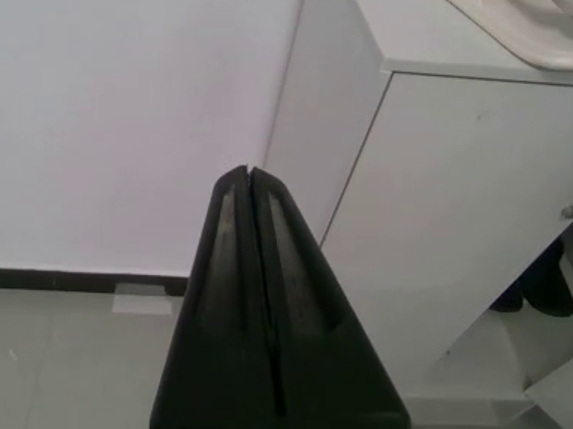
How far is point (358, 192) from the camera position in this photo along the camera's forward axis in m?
0.483

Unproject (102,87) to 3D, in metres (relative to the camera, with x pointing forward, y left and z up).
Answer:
(0.710, 0.282, 0.196)

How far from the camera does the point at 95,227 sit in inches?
37.19

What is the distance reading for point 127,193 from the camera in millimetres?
884

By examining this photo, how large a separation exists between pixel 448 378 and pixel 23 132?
2.996 ft

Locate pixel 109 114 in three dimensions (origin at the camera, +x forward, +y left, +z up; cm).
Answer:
(74.9, 28.4, 16.2)

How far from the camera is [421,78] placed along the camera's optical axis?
0.396m

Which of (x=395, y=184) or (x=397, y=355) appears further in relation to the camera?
(x=397, y=355)

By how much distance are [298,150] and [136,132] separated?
0.306 metres

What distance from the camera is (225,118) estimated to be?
0.786 metres

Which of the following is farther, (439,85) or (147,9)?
(147,9)

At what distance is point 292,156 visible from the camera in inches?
26.29

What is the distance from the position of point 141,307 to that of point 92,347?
143mm

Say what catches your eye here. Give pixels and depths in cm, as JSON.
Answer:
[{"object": "cabinet", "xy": [480, 186], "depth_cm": 51.0}]

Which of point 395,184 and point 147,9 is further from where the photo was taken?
point 147,9

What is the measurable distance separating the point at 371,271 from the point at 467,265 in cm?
11.7

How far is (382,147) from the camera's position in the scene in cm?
44.3

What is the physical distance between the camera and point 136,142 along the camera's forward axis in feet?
2.622
